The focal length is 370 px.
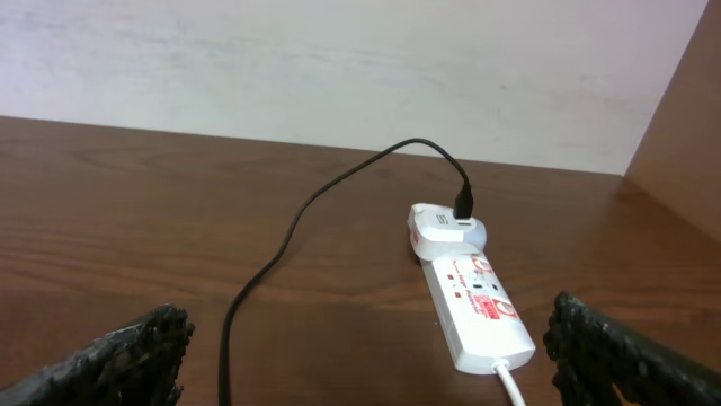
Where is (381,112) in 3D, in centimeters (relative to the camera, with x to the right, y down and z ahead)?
(4.0, -14.5, 59.7)

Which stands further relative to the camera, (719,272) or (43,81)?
(43,81)

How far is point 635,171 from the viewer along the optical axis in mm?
644

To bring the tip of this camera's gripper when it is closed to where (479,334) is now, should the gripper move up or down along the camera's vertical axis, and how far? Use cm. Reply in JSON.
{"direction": "down", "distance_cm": 6.7}

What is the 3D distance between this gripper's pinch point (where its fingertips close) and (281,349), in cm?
20.3

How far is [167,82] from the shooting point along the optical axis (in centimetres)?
55.0

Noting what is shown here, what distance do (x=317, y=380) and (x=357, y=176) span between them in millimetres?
323

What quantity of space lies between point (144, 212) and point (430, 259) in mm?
312

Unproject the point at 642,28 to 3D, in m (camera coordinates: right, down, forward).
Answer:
(0.437, -0.264, 0.554)

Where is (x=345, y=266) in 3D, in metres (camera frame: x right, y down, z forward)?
(-0.012, 0.065, 0.364)

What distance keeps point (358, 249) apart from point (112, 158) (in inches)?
14.55

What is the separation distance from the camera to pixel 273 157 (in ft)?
1.82

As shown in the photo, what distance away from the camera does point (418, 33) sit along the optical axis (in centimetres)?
54.0

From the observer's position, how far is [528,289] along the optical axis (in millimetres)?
369

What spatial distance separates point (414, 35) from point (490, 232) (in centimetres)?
31.0

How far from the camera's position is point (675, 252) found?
462mm

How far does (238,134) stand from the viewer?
0.60 meters

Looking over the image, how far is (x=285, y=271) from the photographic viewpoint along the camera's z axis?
1.141 feet

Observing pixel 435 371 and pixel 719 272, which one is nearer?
pixel 435 371

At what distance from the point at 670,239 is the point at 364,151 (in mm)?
452

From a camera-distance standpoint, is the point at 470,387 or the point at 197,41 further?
the point at 197,41

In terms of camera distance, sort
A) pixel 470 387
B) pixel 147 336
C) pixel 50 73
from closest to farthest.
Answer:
pixel 147 336 < pixel 470 387 < pixel 50 73

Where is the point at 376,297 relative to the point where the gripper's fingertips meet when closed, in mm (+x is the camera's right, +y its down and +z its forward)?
(18, 52, 238)

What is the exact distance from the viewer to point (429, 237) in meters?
0.34

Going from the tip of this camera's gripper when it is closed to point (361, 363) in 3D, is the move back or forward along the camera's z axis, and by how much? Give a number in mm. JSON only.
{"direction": "forward", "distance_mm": 177}

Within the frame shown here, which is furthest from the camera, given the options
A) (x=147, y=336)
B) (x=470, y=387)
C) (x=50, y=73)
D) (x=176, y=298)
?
(x=50, y=73)

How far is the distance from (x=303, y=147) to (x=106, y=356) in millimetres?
549
